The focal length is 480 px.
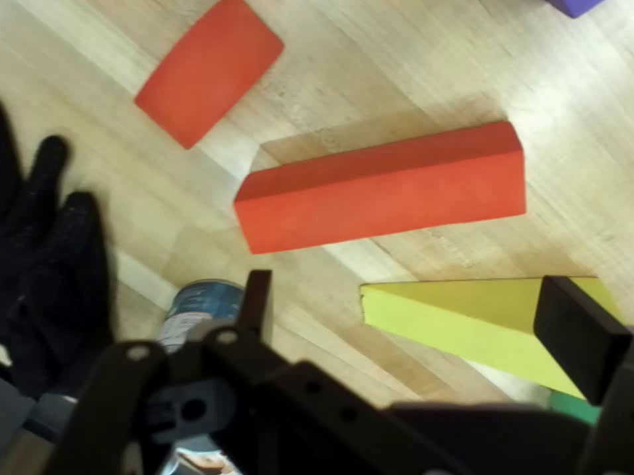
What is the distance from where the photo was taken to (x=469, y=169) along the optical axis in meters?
0.229

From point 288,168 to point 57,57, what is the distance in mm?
140

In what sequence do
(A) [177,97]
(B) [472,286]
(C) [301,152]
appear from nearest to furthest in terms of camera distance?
1. (A) [177,97]
2. (C) [301,152]
3. (B) [472,286]

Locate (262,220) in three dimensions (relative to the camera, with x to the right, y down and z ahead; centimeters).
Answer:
(-2.9, -0.9, 26.1)

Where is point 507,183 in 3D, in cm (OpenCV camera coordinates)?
(9.1, -2.6, 23.0)

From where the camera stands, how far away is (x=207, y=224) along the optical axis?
12.51 inches

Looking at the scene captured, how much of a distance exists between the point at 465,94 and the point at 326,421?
0.211m

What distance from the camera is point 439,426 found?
0.088 meters

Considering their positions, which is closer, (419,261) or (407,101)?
(407,101)

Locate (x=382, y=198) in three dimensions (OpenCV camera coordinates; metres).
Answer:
(0.033, -0.019, 0.244)

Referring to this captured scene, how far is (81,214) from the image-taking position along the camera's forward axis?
0.981 ft

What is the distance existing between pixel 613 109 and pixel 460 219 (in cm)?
9.4

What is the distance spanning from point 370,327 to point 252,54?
0.207 metres

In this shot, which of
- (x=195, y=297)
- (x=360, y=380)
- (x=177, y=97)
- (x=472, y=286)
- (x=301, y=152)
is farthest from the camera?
(x=360, y=380)

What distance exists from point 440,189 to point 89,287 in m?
0.241

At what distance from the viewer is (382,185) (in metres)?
0.239

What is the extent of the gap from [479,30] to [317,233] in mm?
128

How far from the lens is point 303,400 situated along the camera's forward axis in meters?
0.086

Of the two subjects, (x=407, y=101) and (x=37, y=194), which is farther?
(x=37, y=194)

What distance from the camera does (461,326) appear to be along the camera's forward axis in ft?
0.974

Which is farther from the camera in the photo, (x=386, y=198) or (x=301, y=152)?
(x=301, y=152)

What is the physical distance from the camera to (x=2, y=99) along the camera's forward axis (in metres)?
0.286

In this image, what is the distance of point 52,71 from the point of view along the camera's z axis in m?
0.272
